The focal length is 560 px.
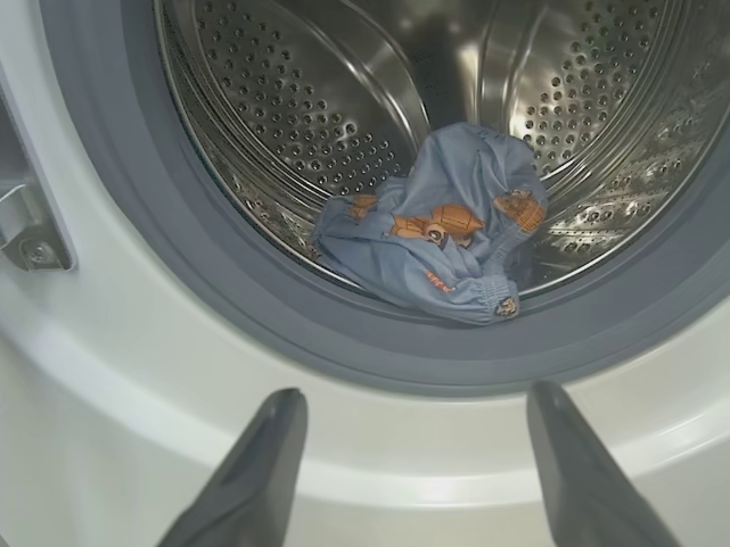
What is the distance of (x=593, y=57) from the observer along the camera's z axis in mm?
538

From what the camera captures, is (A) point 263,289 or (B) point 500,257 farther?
(B) point 500,257

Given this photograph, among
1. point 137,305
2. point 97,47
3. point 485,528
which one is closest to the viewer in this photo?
point 97,47

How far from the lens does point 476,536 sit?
34.4cm

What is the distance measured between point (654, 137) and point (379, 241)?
0.344 meters

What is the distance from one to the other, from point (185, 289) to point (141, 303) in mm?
21

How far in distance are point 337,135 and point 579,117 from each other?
0.250 meters

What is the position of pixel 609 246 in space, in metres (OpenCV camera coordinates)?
(0.152, -0.017, 0.337)

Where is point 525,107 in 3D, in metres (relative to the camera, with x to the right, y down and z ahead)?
(0.162, -0.169, 0.564)

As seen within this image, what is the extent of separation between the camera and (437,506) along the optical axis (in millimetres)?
330

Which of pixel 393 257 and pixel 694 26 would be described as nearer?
pixel 393 257

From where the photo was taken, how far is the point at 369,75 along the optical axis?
548mm

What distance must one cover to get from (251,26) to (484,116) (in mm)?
231

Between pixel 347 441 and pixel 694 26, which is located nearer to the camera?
pixel 347 441

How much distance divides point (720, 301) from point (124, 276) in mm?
289

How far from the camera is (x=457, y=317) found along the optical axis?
31.8 centimetres

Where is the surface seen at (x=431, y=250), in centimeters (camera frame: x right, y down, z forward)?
(3.9, -1.3, 33.1)

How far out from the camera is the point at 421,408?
0.311 meters

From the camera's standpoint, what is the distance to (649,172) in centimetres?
50.4

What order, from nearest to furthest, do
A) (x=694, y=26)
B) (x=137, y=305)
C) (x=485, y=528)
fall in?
1. (x=137, y=305)
2. (x=485, y=528)
3. (x=694, y=26)

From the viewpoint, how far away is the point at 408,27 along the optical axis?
0.518m

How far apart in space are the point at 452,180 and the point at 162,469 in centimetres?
23.7

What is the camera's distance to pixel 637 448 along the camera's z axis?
31.5 cm
